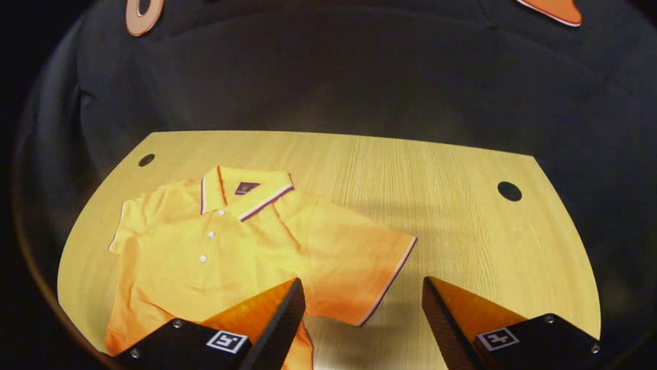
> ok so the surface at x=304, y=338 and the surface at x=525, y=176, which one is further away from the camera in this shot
surface at x=525, y=176
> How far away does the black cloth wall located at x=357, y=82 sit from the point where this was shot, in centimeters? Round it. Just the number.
37
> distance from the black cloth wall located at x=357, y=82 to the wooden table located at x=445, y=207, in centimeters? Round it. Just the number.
28
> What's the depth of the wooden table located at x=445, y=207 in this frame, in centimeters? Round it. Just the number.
31
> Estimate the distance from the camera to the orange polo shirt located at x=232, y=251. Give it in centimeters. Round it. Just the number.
28
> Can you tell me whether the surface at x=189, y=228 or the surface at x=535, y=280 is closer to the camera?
surface at x=535, y=280
